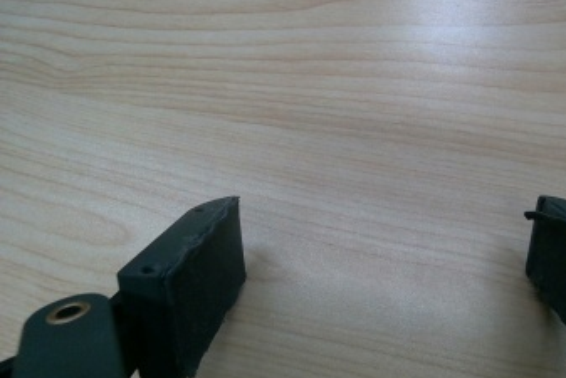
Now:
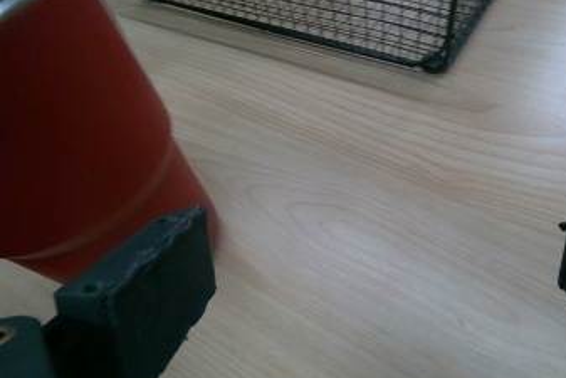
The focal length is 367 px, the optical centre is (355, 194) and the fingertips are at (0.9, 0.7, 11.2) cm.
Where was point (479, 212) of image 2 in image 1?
[113, 105]
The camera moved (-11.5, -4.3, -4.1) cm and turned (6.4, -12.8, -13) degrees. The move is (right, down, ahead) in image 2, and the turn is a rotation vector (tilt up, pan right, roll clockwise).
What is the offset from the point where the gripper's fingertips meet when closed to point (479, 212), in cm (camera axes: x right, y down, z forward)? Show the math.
In image 1: (113, 105)
Lens distortion: small
With the camera's turn undone = (113, 105) rotated by (-6.4, 12.8, 13) degrees = (238, 117)
Disparity in x = 238 - 479 = -241 px
Pixels from centre = 238 - 355 = -117 px
Depth = (focal length * move right - pixels from centre * move ahead) / disparity = (367 * (-11.5) - (-117) * (-4.1)) / (-241) = (-4220.5 - 479.7) / (-241) = -4700.2 / (-241) = 19.5 cm
Right of the camera = (x - centre x) * depth / focal length = (479 - 355) * 19.5 / 367 = 6.6 cm
Down from the camera = (y - centre y) * depth / focal length = (212 - 194) * 19.5 / 367 = 1.0 cm
From the fingertips = (right, down, depth) - fingertips = (6.6, 1.0, 19.5) - (0.9, 0.7, 11.2) = (5.7, 0.3, 8.3) cm
Is that point where the fingertips would close? no
